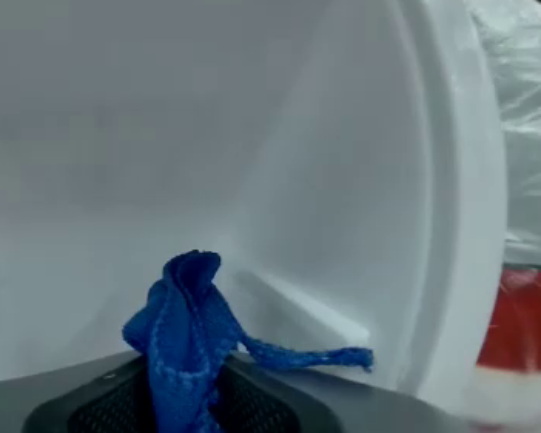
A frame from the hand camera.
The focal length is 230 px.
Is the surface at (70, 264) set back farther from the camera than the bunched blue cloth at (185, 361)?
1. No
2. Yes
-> 2.
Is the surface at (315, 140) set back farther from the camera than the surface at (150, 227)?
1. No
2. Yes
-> 2.
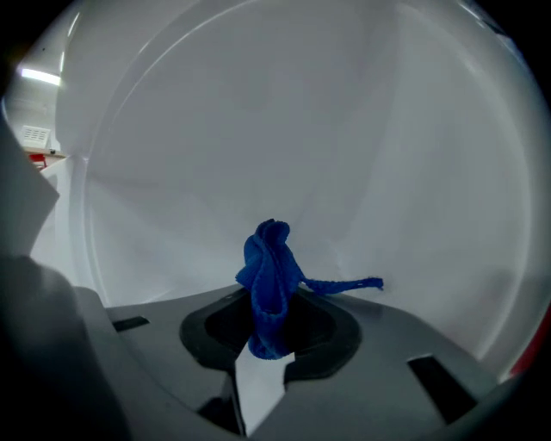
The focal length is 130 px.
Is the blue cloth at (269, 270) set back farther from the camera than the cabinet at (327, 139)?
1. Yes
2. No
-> 2.
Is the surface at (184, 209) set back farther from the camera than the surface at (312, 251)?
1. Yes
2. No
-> 1.
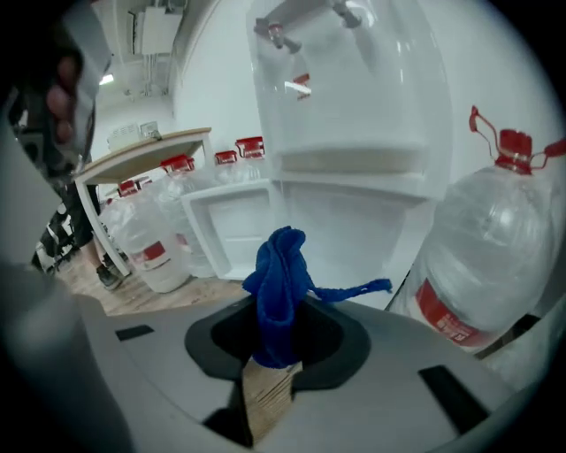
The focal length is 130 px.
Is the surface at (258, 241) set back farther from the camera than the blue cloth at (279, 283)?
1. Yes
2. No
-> 1.
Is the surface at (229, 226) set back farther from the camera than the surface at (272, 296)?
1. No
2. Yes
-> 2.
